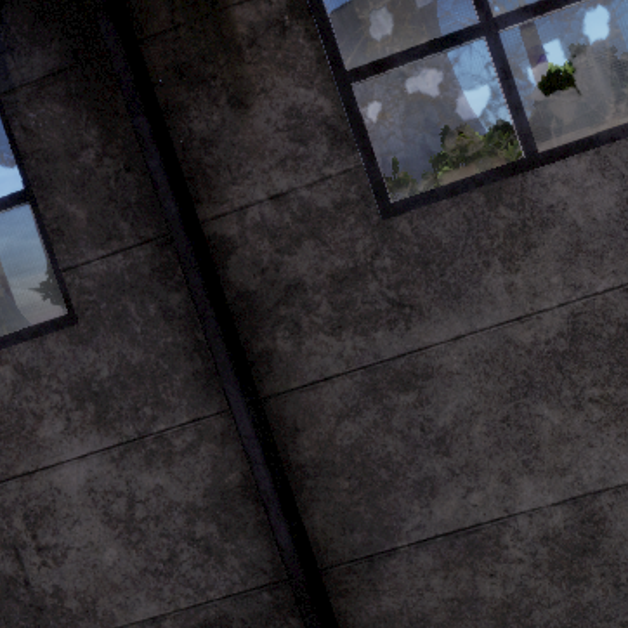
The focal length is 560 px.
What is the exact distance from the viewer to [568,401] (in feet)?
12.4

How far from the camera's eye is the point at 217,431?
4447 mm

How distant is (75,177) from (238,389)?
6.52ft

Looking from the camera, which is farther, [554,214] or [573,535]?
[573,535]

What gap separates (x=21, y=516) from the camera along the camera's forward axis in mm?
4954

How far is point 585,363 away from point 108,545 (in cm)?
381

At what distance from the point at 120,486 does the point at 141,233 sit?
6.29 feet

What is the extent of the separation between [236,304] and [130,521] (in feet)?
6.08

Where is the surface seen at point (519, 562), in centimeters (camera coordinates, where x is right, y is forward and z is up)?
(150, 408, -176)

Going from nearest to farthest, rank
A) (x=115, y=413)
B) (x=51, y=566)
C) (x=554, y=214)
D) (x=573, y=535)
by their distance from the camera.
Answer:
(x=554, y=214) < (x=573, y=535) < (x=115, y=413) < (x=51, y=566)

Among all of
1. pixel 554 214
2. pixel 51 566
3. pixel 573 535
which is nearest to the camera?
pixel 554 214

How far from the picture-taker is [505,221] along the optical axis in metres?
3.65

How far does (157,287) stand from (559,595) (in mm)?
3663

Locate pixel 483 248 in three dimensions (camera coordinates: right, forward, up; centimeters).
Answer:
(119, 373, 46)

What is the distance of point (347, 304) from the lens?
13.2ft

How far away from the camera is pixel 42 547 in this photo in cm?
496

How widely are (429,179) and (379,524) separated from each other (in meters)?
19.1

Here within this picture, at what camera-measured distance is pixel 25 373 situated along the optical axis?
4.73 metres

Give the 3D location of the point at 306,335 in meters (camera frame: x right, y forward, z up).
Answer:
(-0.03, 4.15, -0.14)

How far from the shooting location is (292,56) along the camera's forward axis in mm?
3802

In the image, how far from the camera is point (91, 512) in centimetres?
481

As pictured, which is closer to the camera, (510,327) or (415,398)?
(510,327)

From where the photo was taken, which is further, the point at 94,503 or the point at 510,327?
the point at 94,503
